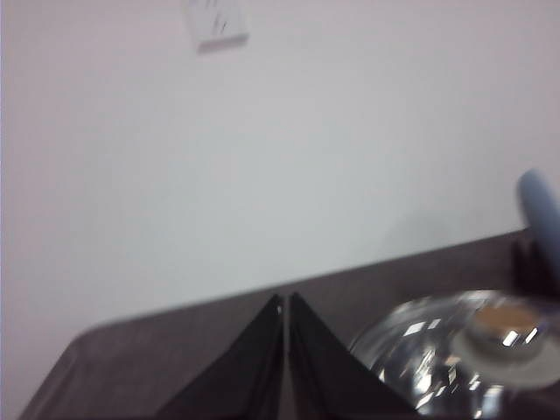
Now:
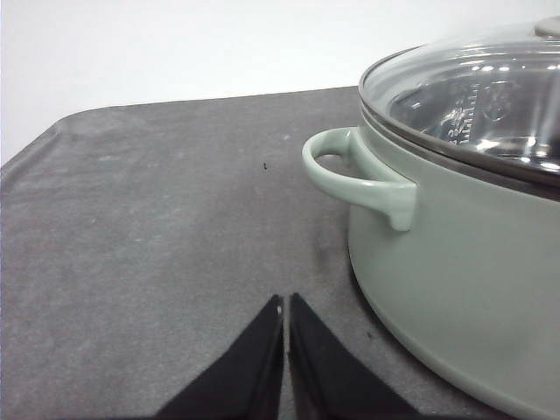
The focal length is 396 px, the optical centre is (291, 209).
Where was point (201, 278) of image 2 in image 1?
out of view
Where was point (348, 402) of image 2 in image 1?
on the gripper
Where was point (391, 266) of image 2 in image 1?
out of view
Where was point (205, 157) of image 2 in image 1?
hidden
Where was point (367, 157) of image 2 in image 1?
out of view
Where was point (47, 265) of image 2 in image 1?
out of view
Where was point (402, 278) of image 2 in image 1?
out of view
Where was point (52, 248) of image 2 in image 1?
out of view
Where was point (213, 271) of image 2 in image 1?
out of view
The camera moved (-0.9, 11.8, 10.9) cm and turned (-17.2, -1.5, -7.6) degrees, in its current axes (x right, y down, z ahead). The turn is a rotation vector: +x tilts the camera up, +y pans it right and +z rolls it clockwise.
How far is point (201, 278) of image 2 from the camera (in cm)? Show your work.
In image 1: out of view, so can't triangulate
Estimated depth ≈ 32.0 cm
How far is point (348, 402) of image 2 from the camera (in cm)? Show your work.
In image 1: it moves with the camera, so can't triangulate
Estimated depth ≈ 7.2 cm
